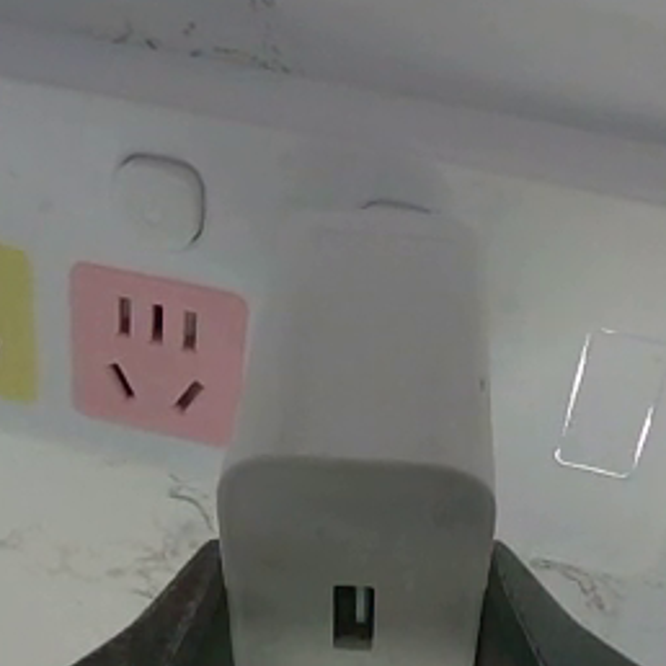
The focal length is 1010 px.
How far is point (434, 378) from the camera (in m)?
0.122
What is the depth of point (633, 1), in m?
0.171
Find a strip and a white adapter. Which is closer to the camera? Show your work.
Strip: at (582, 290), depth: about 16.8 cm
White adapter: at (354, 391), depth: about 11.9 cm
Depths: 11.9 < 16.8
Answer: white adapter
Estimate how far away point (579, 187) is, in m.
0.162
